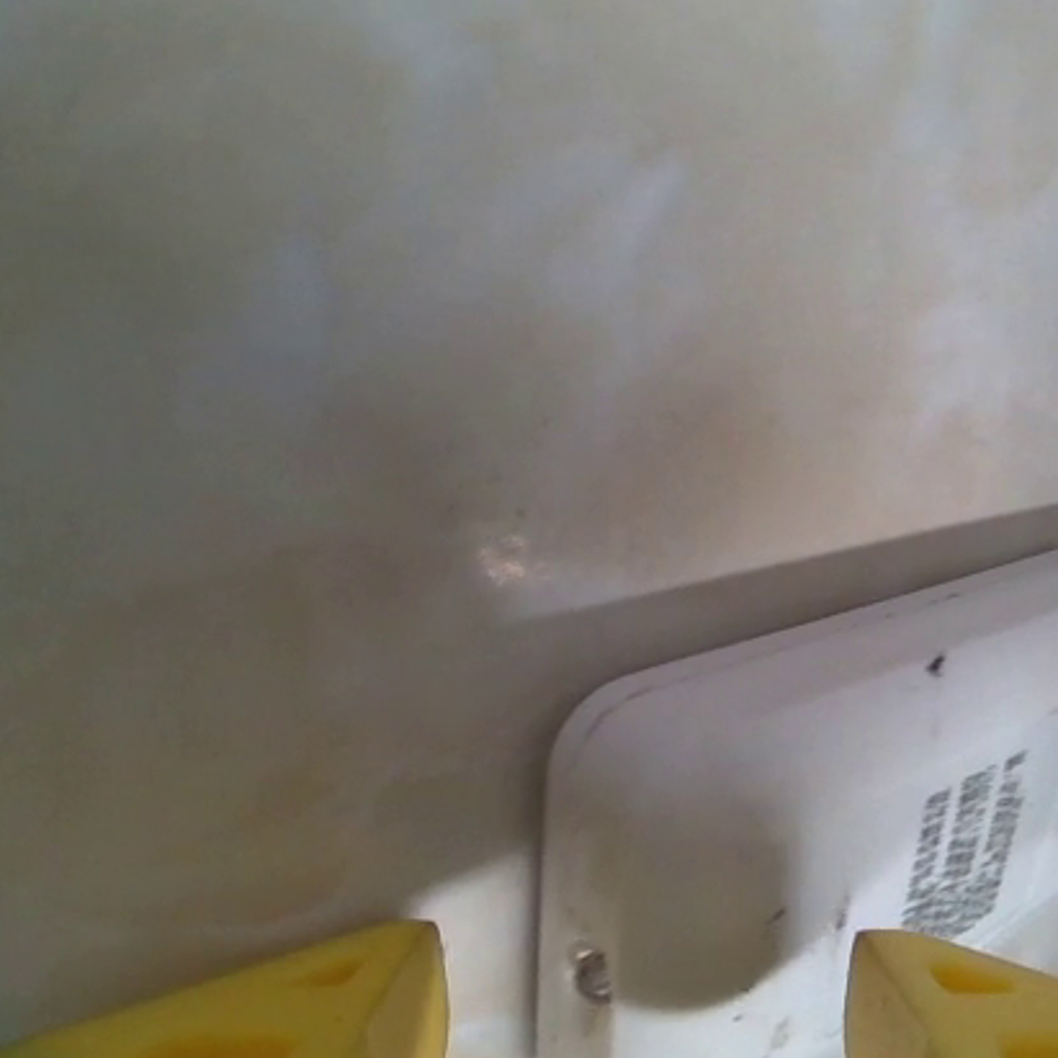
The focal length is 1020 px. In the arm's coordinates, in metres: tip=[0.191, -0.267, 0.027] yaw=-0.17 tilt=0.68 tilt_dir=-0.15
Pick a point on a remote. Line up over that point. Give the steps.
Remote: at (861, 830)
Spot straight below the gripper: (648, 975)
Offset right in the image ≈ 0.023 m
Offset up in the image ≈ 0.008 m
Image right, in the arm's axes = (cos(yaw), sin(yaw)) = (cos(-0.17), sin(-0.17)) = (0.986, -0.169)
Image up, in the arm's axes = (-sin(yaw), cos(yaw)) = (0.169, 0.986)
Move = offset right × image right + offset up × image up = 0.023 × (0.986, -0.169) + 0.008 × (0.169, 0.986) = (0.024, 0.004) m
Target = tip + move = (0.191, -0.267) + (0.024, 0.004) = (0.215, -0.263) m
Length of the move = √(0.024² + 0.004²) = 0.024 m
Lined up already (within 0.02 m)? 0.024 ≥ 0.02, so no
